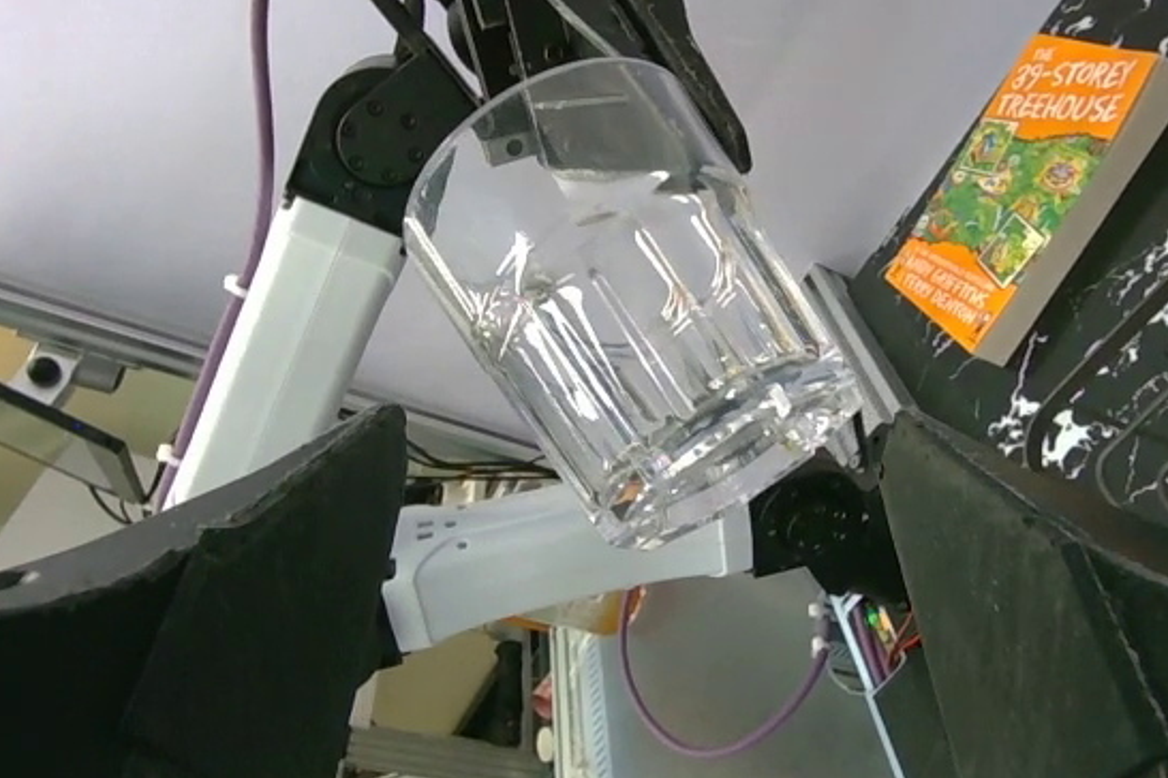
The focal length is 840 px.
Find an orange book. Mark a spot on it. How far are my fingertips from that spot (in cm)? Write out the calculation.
Where the fingertips would meet: at (635, 424), depth: about 14.9 cm
Orange book: at (1077, 114), depth: about 50.8 cm
Forward = object depth - fingertip depth = 50.8 - 14.9 = 35.9 cm
Right of the fingertips: about 26.5 cm
Down from the fingertips: about -14.2 cm
Total distance = sqrt(forward^2 + right^2 + down^2) = sqrt(35.9^2 + 26.5^2 + (-14.2)^2) = 46.8 cm
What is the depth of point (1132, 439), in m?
0.430
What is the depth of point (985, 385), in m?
0.537
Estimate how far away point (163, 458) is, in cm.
39.7
